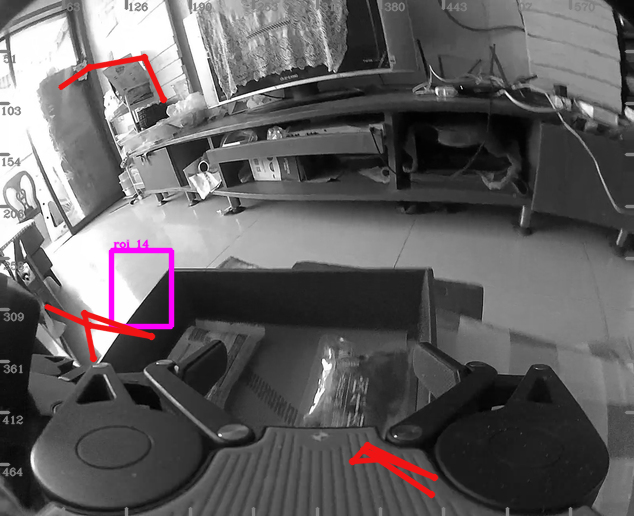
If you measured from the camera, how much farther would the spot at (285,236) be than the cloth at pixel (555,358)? Roughly 78.9 centimetres farther from the camera.
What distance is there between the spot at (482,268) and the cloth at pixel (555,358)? It comes to 53.2 centimetres.
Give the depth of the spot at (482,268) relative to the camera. 68.6 centimetres from the camera.
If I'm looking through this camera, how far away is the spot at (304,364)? 26.2 centimetres, roughly.
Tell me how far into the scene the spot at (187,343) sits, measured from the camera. 28.3 centimetres from the camera.
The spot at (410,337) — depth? Close to 25.3 centimetres.
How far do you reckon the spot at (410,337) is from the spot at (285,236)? The distance is about 79.0 centimetres.
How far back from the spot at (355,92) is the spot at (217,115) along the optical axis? Roughly 48.9 centimetres farther from the camera.
